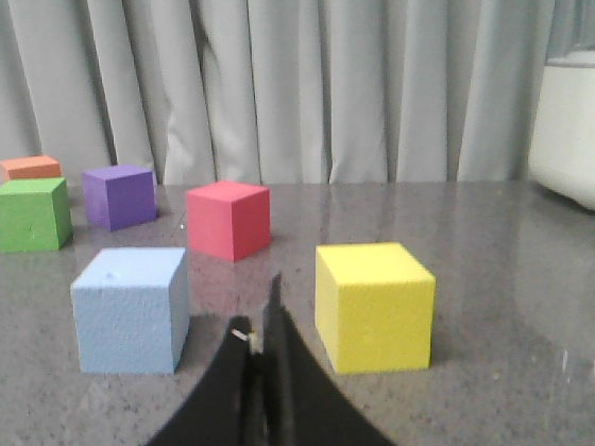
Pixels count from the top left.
Input: For the red cube @ [227, 212], is its width over 4cm?
Output: yes
Input: Please tell me whether the yellow cube @ [374, 313] or the red cube @ [227, 212] is farther from the camera.
Output: red cube
